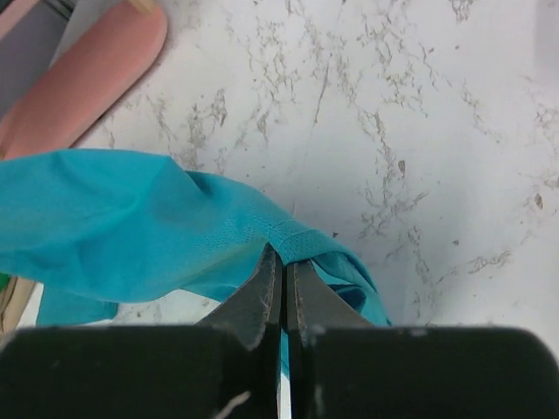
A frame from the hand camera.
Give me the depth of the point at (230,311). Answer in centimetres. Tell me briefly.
Roughly 8.6 cm from the viewpoint.
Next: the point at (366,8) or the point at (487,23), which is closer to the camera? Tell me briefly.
The nearer one is the point at (487,23).
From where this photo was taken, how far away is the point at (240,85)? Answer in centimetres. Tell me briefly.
It's about 54.0 cm away.
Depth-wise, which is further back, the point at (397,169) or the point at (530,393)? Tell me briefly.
Looks like the point at (397,169).
